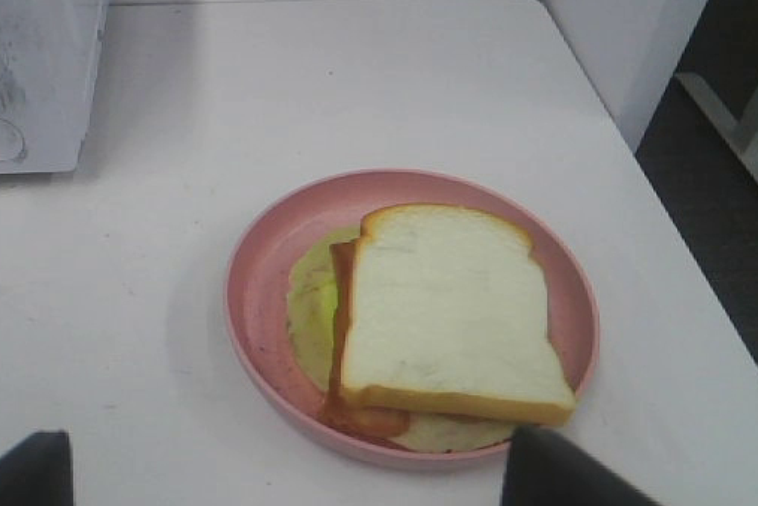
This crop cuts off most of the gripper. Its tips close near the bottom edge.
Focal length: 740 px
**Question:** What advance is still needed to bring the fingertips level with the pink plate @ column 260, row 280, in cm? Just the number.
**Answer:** 32.3

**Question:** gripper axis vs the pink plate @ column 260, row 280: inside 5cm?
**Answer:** No

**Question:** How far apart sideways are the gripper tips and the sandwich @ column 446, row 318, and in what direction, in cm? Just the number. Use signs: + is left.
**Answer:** -8.6

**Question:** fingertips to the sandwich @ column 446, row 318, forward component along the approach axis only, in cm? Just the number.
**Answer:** 24.7

